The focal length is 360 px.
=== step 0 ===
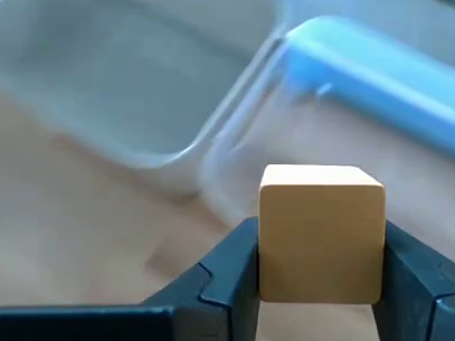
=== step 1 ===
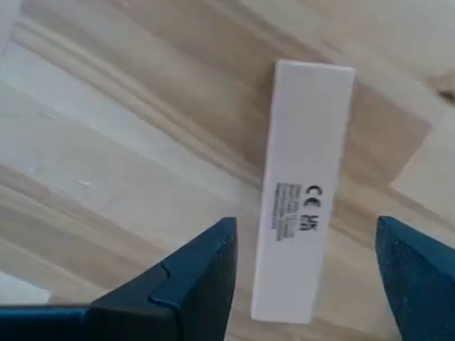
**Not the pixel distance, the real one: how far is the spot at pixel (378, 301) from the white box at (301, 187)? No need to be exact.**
8cm

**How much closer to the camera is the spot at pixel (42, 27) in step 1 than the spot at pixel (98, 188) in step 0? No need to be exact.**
12cm

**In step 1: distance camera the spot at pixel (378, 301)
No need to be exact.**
18cm

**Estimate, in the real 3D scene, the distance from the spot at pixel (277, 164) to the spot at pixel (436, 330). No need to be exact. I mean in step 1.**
9cm

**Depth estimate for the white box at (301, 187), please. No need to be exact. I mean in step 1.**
15cm

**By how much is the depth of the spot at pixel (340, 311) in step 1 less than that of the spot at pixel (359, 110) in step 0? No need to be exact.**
10cm

